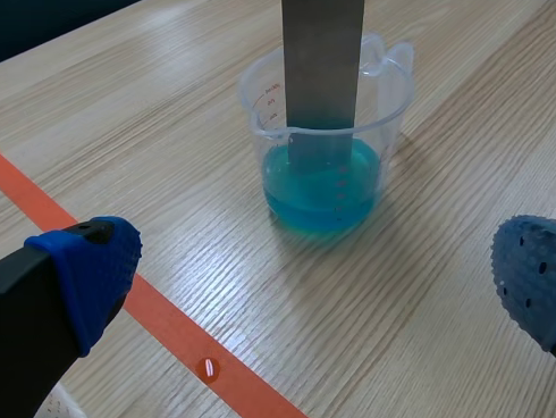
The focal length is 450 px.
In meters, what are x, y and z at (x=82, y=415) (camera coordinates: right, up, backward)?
(-0.090, -0.094, -0.201)

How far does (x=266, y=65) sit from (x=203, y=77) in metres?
0.171

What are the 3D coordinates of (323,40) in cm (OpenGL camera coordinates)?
(2.2, 8.0, -21.2)

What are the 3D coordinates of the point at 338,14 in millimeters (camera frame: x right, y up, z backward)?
(27, 88, -202)

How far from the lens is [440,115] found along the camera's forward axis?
353mm

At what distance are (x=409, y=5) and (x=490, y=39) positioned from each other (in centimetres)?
10.8

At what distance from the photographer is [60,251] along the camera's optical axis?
8.1 cm

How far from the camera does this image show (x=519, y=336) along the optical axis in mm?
223

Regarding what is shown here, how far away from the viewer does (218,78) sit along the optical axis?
1.360ft

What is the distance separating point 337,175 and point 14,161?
26.5 cm

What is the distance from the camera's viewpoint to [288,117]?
0.817 feet

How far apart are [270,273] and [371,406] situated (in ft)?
0.300

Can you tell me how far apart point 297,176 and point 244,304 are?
77mm

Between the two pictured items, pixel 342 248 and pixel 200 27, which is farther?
pixel 200 27

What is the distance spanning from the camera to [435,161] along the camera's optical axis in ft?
1.039

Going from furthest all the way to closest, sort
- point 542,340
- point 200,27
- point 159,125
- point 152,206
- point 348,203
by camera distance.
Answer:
point 200,27
point 159,125
point 152,206
point 348,203
point 542,340

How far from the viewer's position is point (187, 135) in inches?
14.09

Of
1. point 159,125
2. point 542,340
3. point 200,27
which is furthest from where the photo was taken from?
point 200,27

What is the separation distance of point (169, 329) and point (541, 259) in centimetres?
19.6

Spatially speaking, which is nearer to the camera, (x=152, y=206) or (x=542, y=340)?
(x=542, y=340)

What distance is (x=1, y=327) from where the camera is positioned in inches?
2.75

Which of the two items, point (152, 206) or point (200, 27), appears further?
point (200, 27)

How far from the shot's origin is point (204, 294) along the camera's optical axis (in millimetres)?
253
